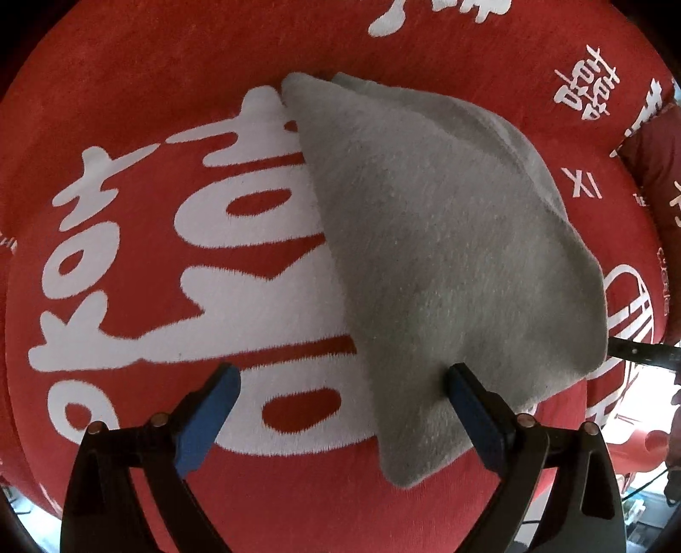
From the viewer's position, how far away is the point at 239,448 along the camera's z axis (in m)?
0.117

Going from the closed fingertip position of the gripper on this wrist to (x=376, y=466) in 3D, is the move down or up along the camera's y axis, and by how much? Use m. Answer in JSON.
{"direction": "down", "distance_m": 0.067}

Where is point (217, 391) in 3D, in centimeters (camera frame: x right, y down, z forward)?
(-4.8, 3.9, 8.7)

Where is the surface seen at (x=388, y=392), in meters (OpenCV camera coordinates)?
(0.020, 0.045, 0.107)

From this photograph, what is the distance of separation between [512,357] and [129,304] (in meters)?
0.226

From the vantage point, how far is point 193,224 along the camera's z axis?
14.6cm

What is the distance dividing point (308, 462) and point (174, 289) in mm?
127

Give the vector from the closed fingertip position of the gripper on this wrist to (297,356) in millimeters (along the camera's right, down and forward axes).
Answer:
(-24, 1, 5)

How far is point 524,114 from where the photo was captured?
22.5 centimetres

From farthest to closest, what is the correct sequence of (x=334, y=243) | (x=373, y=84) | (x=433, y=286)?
(x=373, y=84) → (x=334, y=243) → (x=433, y=286)

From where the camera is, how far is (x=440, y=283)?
0.107 m

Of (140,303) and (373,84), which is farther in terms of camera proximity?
(373,84)

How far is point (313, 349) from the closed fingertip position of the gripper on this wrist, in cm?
1.7

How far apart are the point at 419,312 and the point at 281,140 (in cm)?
15.8

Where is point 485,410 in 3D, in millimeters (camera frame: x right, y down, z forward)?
(46, 40, 69)

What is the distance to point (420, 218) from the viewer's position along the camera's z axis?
0.114 meters

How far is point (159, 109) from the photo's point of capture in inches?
5.55

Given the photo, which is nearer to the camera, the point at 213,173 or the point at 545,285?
the point at 545,285

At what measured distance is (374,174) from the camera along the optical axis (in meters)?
0.121

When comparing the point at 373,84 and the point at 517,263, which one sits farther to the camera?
the point at 373,84

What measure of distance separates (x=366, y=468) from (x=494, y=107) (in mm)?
375

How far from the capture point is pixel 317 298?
0.145 metres

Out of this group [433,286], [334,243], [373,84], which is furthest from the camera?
[373,84]

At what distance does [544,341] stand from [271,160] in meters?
0.210

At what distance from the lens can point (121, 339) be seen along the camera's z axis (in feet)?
0.400

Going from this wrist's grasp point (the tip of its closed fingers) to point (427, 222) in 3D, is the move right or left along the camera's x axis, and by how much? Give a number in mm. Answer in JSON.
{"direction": "right", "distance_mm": 39}
